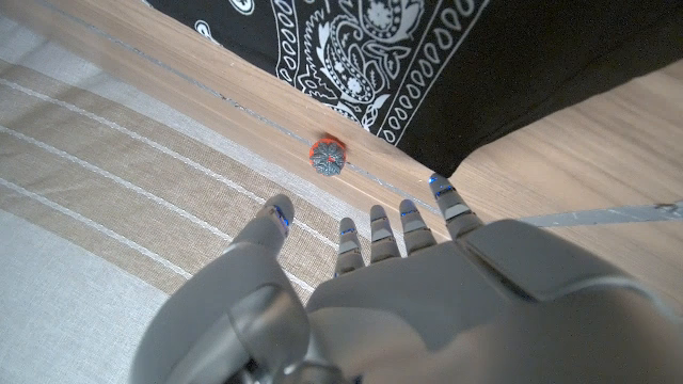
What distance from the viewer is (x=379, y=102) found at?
163mm

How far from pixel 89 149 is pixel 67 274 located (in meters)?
0.269

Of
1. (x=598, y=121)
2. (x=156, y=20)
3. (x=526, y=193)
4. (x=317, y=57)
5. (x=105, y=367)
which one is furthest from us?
(x=105, y=367)

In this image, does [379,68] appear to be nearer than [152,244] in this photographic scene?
Yes

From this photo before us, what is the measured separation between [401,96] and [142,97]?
0.721 metres

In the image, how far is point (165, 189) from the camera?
0.565 metres

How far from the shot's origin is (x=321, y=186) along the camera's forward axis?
0.544m

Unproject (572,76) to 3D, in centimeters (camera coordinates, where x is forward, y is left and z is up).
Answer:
(9.6, -9.6, 4.6)

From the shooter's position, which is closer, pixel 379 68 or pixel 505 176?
pixel 379 68

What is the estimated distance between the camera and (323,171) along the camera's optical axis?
0.898 feet

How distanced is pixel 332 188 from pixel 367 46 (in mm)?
382

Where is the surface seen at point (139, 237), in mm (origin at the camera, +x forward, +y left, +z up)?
(544, 451, -82)

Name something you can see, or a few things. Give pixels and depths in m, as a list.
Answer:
- strawberry (328, 156): 0.266 m

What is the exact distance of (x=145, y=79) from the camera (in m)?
0.467

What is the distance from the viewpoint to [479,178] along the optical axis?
0.204 m

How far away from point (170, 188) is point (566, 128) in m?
0.679

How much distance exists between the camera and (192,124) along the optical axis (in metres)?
0.595

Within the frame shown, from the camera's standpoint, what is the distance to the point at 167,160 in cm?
57.7
